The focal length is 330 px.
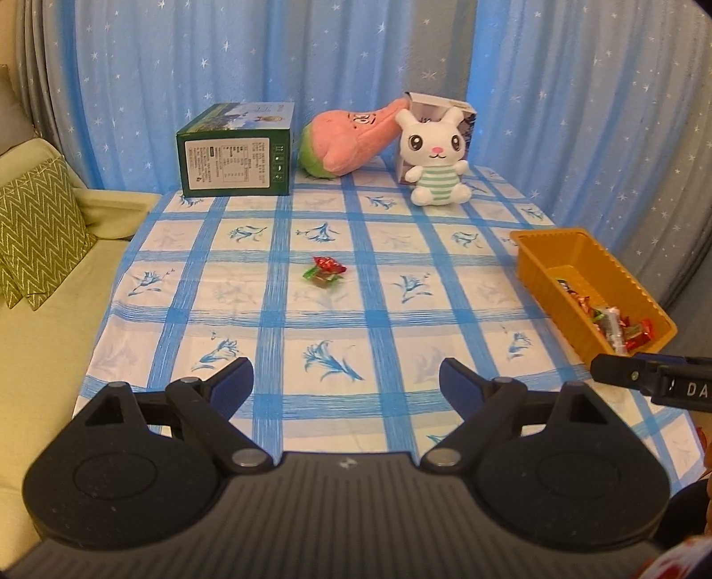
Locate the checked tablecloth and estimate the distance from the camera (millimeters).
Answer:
(249,321), 368 millimeters

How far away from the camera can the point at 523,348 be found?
370 mm

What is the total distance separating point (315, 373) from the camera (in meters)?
0.33

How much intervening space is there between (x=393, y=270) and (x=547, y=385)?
257 millimetres

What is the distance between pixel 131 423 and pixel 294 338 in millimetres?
294

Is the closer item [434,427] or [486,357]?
[434,427]

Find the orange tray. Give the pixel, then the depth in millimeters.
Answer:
(560, 249), 493 millimeters

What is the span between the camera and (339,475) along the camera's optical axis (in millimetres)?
56

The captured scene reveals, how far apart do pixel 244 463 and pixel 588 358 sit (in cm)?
43.9

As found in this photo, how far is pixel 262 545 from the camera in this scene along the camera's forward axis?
0.04 m

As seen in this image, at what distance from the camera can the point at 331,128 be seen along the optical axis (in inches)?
23.53

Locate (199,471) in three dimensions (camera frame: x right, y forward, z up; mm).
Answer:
(-29, 52, -37)

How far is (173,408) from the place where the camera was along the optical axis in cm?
7.9

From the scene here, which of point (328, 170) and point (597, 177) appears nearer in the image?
point (328, 170)

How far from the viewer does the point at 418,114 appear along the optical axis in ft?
1.88

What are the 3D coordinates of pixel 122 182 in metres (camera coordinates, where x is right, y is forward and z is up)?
(-0.870, 1.032, 0.383)

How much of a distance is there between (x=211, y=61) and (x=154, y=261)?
0.66 meters

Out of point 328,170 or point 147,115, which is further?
point 147,115

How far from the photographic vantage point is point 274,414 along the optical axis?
0.29 meters
